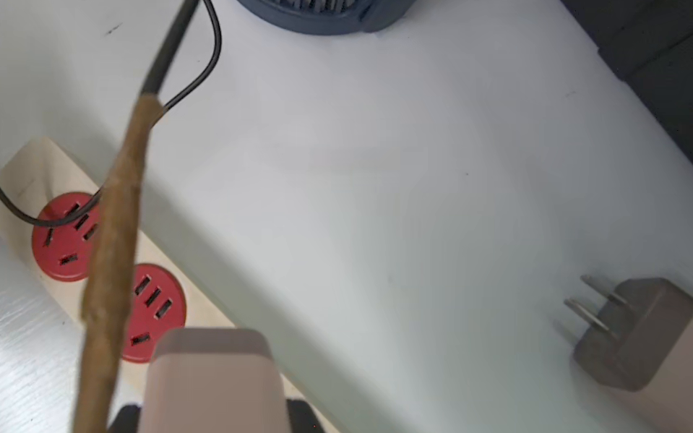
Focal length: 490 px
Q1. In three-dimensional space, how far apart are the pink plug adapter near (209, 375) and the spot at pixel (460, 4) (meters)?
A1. The direct distance between the pink plug adapter near (209, 375) and the spot at pixel (460, 4) works out to 0.246 m.

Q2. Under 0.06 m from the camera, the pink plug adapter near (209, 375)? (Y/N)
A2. N

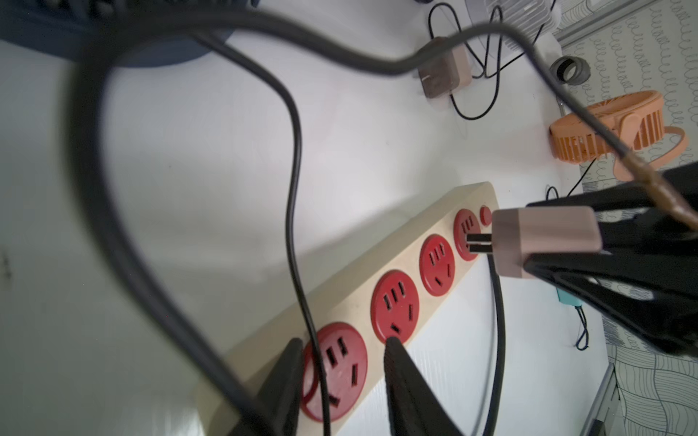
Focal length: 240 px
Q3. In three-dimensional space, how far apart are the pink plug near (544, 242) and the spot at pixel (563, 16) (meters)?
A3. The direct distance between the pink plug near (544, 242) and the spot at pixel (563, 16) works out to 0.688 m.

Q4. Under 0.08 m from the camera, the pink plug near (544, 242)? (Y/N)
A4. N

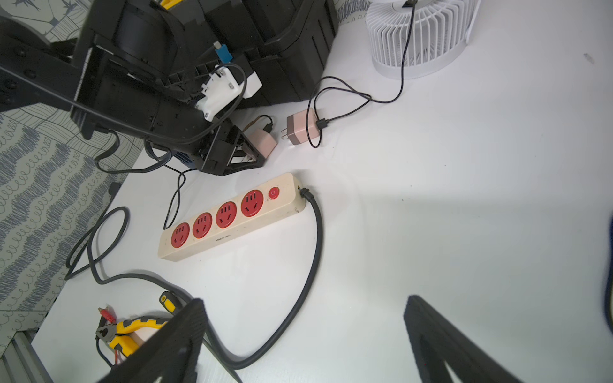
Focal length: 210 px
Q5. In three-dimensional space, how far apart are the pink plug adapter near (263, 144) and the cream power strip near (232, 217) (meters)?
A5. The direct distance between the pink plug adapter near (263, 144) and the cream power strip near (232, 217) works out to 0.127 m.

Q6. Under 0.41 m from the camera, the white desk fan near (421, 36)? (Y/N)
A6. Y

